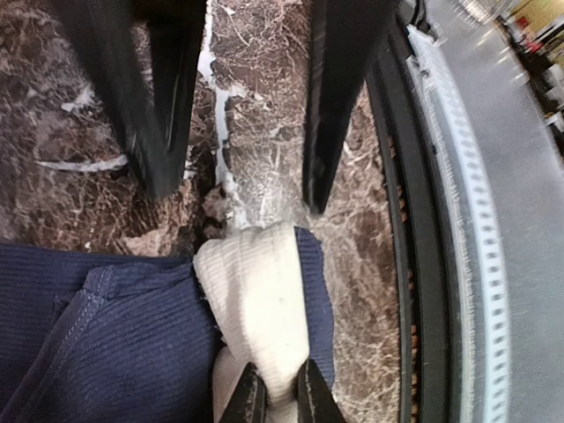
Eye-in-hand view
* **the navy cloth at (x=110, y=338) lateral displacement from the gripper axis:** left: 2.0 inches
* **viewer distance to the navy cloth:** 3.0 inches
